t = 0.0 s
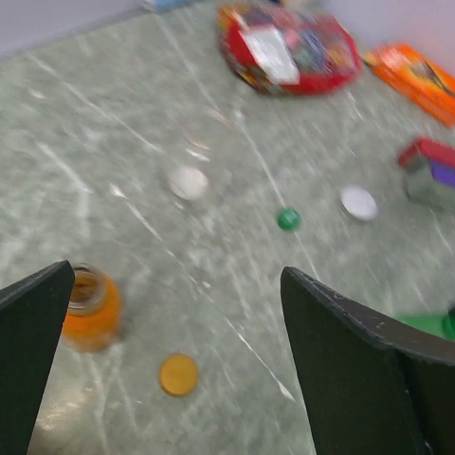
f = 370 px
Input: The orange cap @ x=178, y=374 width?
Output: 4.0 cm
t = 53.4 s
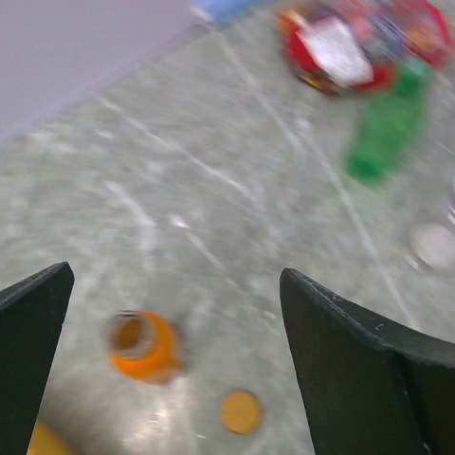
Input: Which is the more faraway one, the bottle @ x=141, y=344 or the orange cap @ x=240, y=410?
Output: The orange cap
